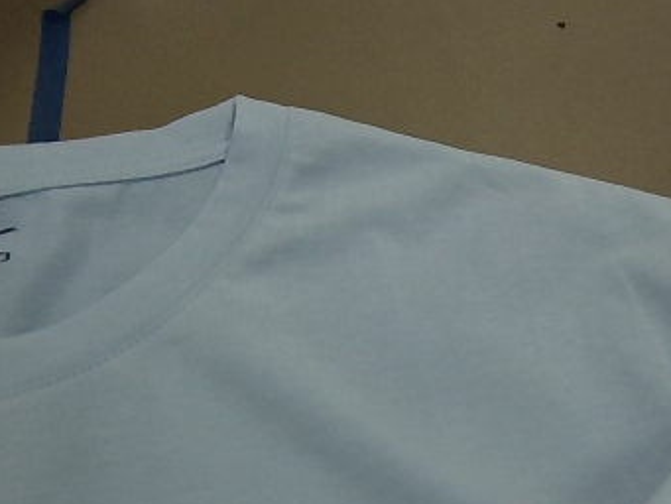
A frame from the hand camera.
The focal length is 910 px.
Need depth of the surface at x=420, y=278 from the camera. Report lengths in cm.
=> The surface at x=420, y=278 sits 26.9 cm from the camera.
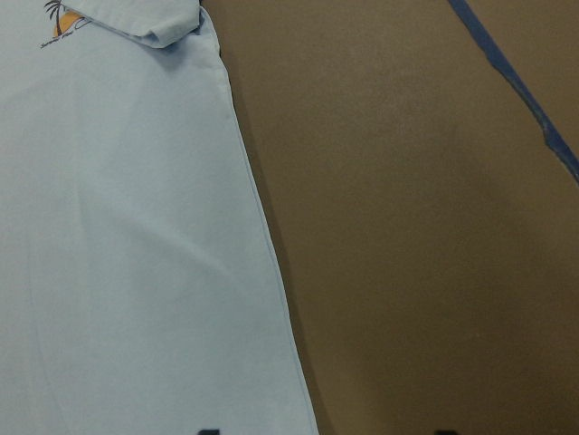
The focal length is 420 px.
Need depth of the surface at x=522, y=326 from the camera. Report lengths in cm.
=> The surface at x=522, y=326 sits 22.1 cm from the camera.
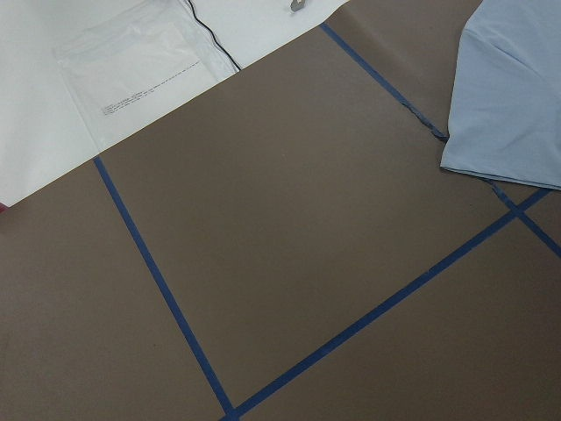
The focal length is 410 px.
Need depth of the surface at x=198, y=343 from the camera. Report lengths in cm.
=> The surface at x=198, y=343 sits 46.9 cm from the camera.
